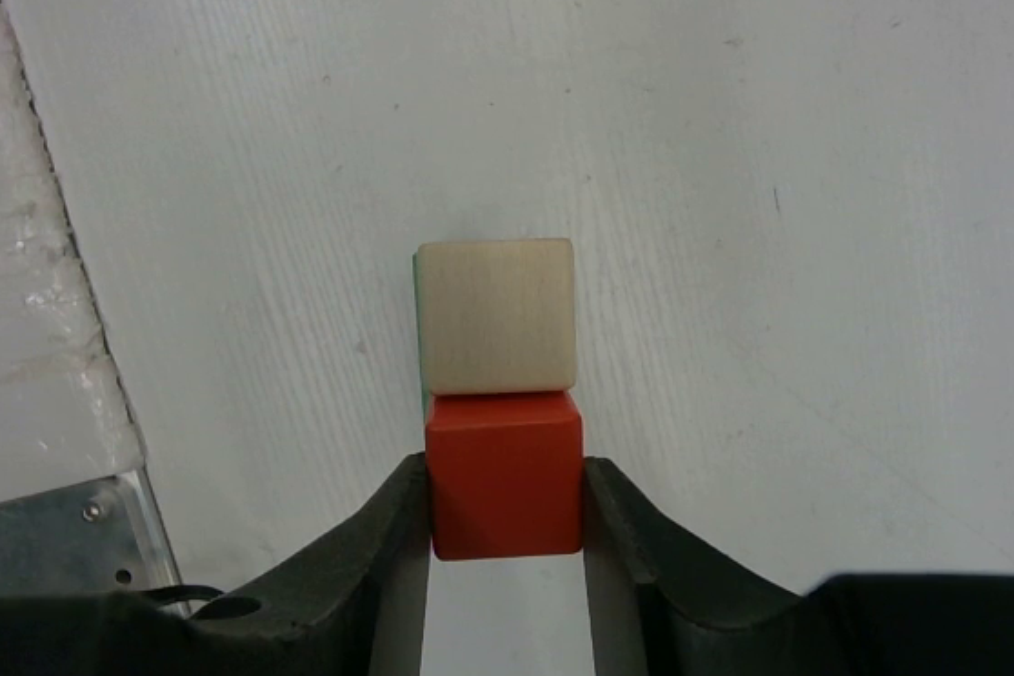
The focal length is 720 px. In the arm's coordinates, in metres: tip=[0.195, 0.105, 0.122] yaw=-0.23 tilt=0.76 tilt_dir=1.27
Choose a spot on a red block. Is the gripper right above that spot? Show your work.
Red block: pixel (502, 453)
Where the gripper would land: (513, 455)
Error right in the image ≈ -0.002 m
Error up in the image ≈ 0.006 m
Image right, in the arm's axes = (cos(yaw), sin(yaw)) = (cos(-0.23), sin(-0.23)) = (0.974, -0.228)
Image up, in the arm's axes = (-sin(yaw), cos(yaw)) = (0.228, 0.974)
Move = error right * image right + error up * image up = -0.002 * (0.974, -0.228) + 0.006 * (0.228, 0.974) = (-0.001, 0.006) m
Goal = tip + move = (0.195, 0.105) + (-0.001, 0.006) = (0.194, 0.111) m
Length of the move = sqrt((-0.001)^2 + 0.006^2) = 0.006 m
Lined up (within 0.02 m)? 0.006 < 0.02, so yes
